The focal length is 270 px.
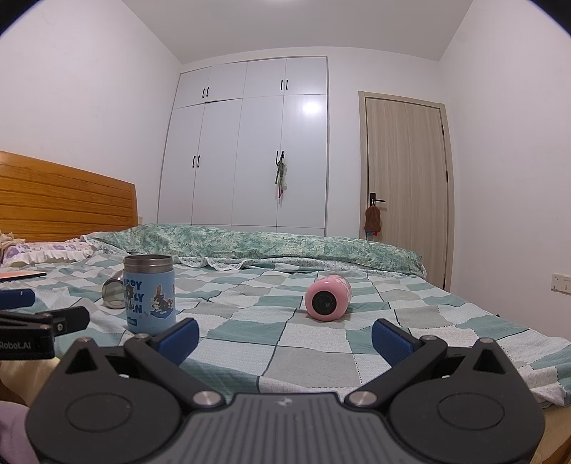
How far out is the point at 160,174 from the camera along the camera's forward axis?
2.558 metres

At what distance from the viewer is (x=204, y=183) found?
8.168 feet

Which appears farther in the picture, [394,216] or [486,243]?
[394,216]

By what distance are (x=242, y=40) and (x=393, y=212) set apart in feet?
7.999

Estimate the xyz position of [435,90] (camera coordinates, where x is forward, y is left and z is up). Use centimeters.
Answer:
(210.2, -156.5, 178.0)

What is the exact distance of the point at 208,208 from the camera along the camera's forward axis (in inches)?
98.15

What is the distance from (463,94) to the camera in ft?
5.672

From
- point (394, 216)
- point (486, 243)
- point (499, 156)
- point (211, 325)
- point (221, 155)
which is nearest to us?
point (211, 325)

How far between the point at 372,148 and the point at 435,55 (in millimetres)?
1542

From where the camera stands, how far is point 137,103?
1.935 m

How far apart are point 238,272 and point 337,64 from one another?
8.317 ft

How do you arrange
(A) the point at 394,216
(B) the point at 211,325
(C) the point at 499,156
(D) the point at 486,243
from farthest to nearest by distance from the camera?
(A) the point at 394,216
(D) the point at 486,243
(C) the point at 499,156
(B) the point at 211,325

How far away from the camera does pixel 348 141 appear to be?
89.73 inches

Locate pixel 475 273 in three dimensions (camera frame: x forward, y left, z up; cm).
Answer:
(179.6, -154.1, -13.5)

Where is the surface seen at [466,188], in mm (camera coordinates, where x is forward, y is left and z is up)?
(1938, -1599, 608)

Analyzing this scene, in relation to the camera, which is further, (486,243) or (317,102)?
(317,102)

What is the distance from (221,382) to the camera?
0.210 meters

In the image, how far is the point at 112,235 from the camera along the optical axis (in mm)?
1307

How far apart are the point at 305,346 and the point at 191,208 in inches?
97.05

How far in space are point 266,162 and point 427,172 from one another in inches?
60.78

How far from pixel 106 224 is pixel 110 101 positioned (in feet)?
3.502

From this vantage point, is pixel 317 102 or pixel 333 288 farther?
pixel 317 102

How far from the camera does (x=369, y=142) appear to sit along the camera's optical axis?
2248 mm
